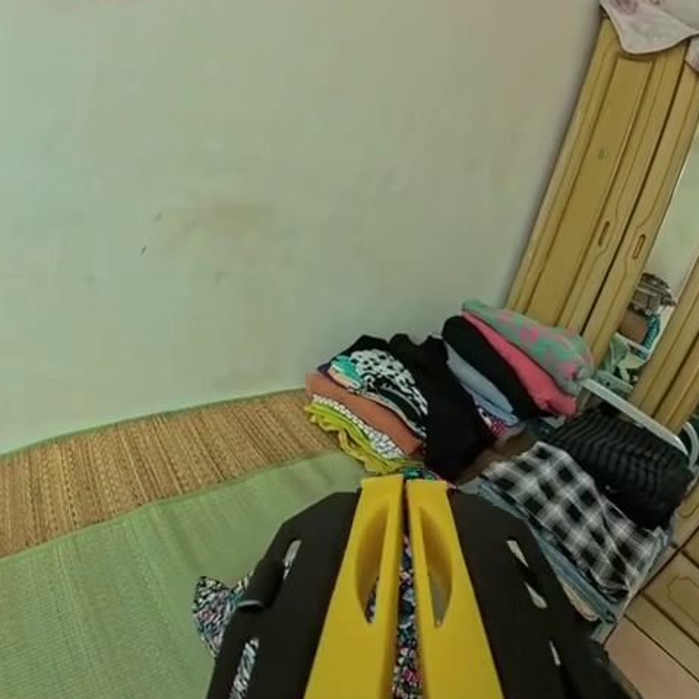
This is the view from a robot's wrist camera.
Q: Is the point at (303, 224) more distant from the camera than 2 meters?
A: nope
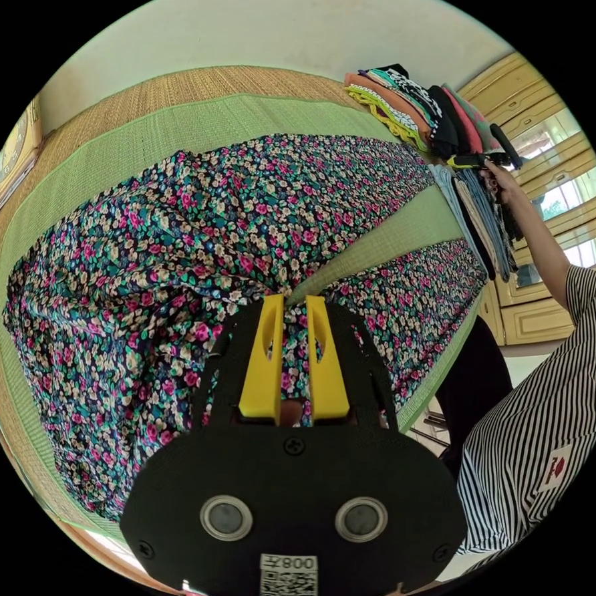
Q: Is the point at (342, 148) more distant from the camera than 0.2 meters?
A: yep
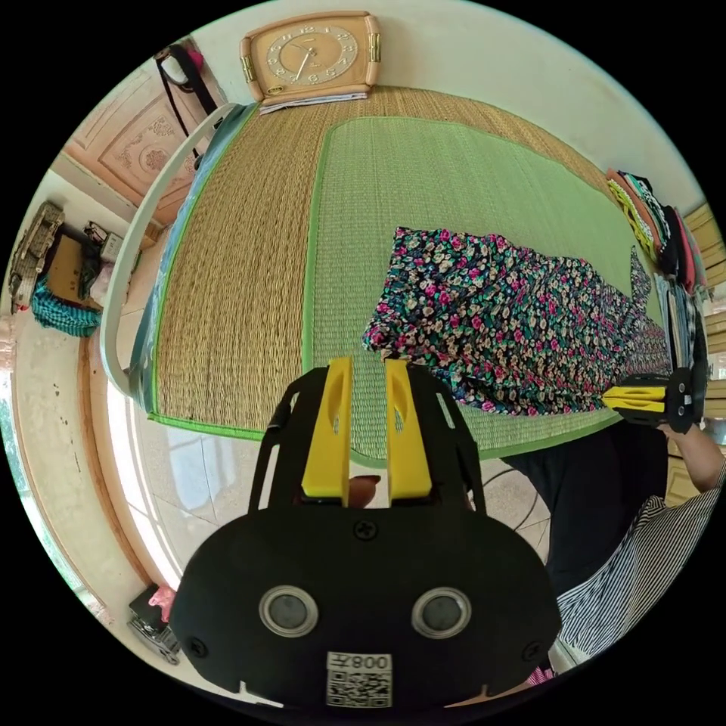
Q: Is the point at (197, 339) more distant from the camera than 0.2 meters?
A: yep
